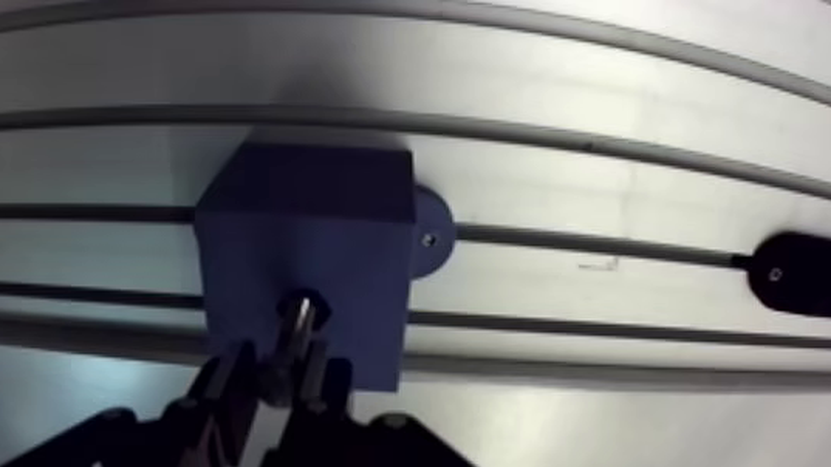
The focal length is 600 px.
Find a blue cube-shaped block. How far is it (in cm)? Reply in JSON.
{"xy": [304, 215], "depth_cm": 19.2}
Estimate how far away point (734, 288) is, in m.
0.284
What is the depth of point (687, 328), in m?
0.302
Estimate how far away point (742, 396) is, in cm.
31.5
